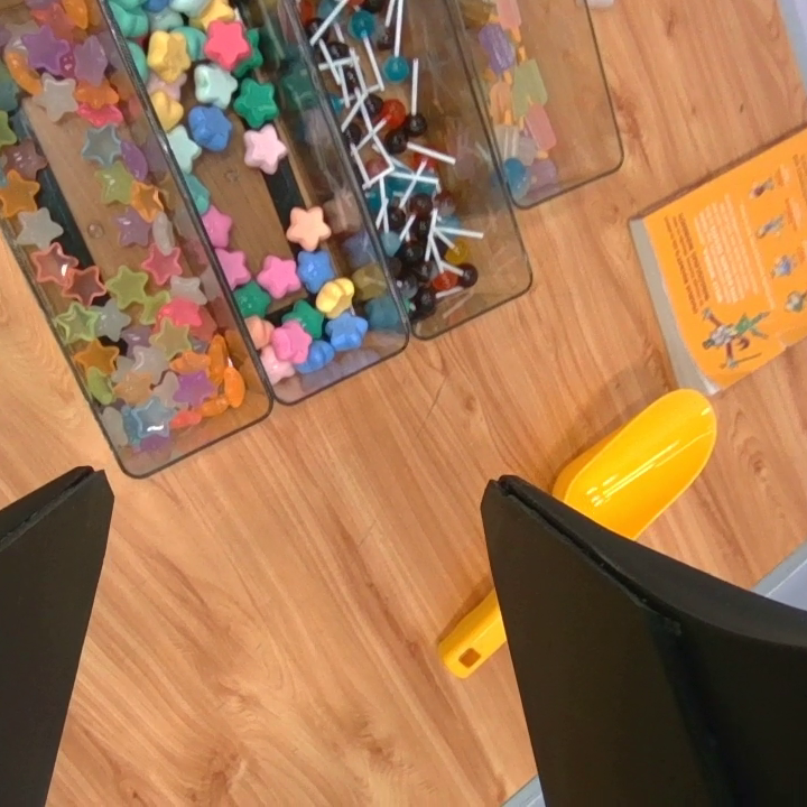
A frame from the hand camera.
How far is the candies at (145, 319) laterally from where the fingertips are, in centimeters? Tell me briefly.

Just about 7.9 centimetres to the left.

What forward advance puts the fingertips level with the candies at (145, 319), in centimeters? Tell me briefly.

The candies at (145, 319): 18.8 centimetres.

